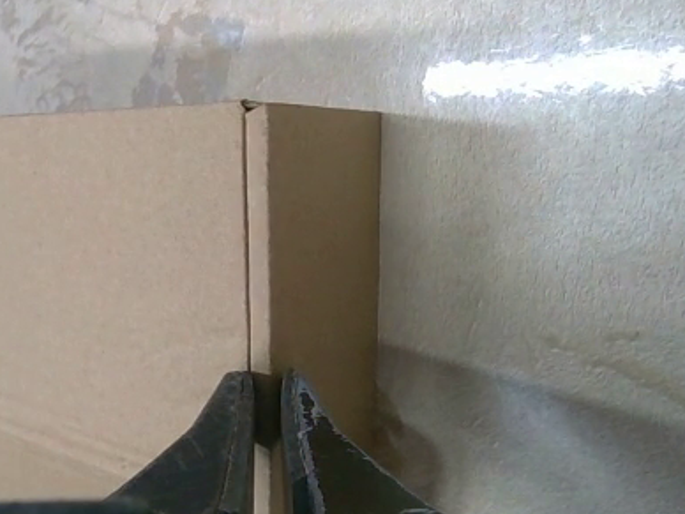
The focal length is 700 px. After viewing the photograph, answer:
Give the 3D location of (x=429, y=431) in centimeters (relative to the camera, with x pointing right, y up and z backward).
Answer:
(2.2, -4.5, -17.7)

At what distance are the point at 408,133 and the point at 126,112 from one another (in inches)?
2.63

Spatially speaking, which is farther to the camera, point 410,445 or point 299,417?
point 410,445

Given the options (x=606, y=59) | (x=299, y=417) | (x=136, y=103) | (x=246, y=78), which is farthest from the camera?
(x=136, y=103)

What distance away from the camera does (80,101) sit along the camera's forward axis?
284 mm

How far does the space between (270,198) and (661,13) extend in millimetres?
78

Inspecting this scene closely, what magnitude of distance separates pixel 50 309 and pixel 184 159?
6.4 cm

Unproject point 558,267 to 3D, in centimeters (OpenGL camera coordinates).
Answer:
(4.5, -0.2, -14.9)

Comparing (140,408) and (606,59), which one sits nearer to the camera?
(606,59)

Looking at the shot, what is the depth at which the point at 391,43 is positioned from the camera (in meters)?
0.173

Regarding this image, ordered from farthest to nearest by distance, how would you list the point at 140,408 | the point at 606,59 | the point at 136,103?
the point at 136,103 > the point at 140,408 > the point at 606,59

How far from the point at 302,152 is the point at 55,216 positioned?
0.070 m

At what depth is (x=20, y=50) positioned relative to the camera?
1.047 ft

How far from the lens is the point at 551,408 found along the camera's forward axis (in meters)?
0.153

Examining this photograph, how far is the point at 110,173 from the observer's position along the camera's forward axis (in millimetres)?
158

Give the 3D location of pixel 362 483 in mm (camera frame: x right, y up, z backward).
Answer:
(2, -28, -85)

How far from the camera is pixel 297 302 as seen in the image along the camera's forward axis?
5.86 inches

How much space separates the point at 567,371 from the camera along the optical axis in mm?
150

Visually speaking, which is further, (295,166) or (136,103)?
(136,103)

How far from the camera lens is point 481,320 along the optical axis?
163mm

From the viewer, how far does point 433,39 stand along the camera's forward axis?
165 millimetres

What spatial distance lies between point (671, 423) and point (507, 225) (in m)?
0.051

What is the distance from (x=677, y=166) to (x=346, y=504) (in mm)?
92
